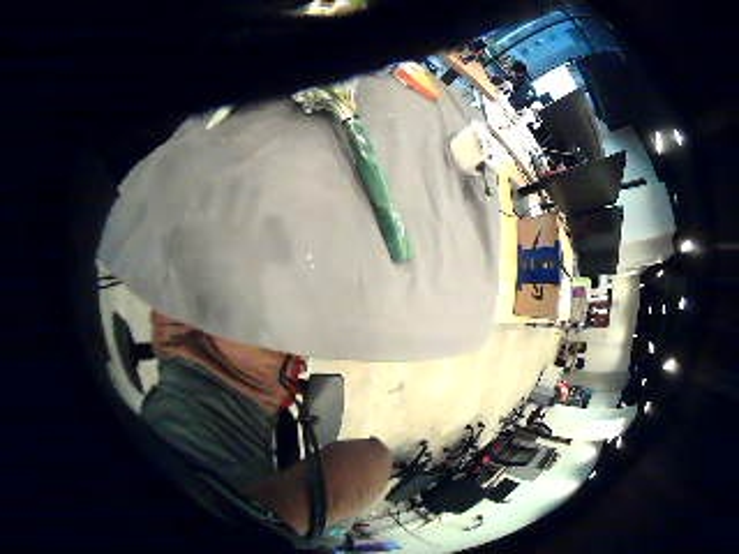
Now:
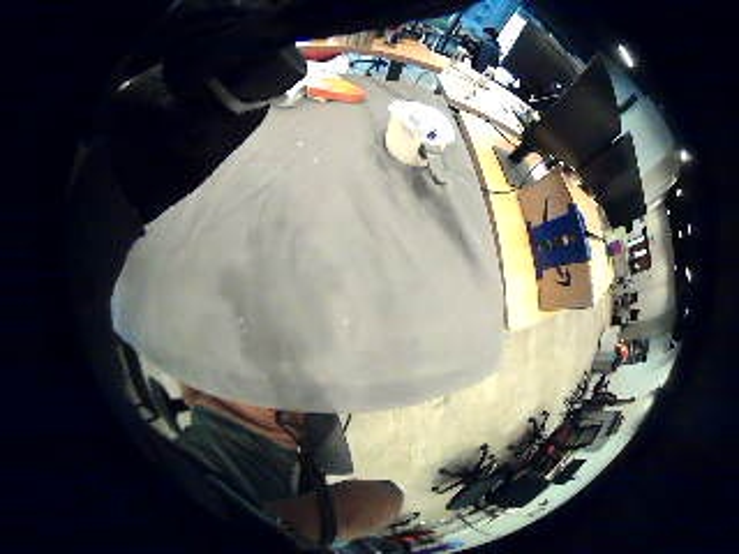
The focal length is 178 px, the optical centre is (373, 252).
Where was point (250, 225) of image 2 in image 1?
[337, 166]
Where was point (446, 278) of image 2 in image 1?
[470, 265]
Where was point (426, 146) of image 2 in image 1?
[486, 164]
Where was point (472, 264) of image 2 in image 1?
[488, 262]
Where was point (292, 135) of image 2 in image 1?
[380, 102]
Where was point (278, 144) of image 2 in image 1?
[368, 104]
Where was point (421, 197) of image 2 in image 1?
[466, 198]
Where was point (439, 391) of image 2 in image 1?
[451, 354]
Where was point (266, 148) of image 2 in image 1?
[357, 103]
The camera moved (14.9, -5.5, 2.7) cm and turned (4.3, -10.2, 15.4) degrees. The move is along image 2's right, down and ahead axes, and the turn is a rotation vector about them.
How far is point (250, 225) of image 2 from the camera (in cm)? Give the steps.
Same point in image 1: (337, 166)
Lens distortion: too large to triangulate
Depth by eye ≈ 23.7 cm
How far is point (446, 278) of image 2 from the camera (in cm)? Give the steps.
Same point in image 1: (470, 265)
Lens distortion: too large to triangulate
Depth by eye ≈ 28.4 cm
